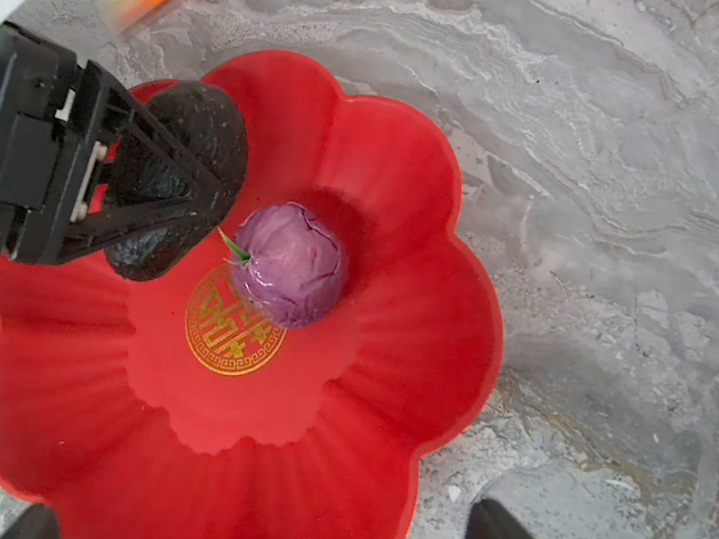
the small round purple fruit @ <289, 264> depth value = 244 mm
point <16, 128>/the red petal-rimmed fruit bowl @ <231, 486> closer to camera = point <16, 128>
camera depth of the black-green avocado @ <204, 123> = 220 mm
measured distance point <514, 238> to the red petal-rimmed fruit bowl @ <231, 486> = 183 mm
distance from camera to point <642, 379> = 270 mm
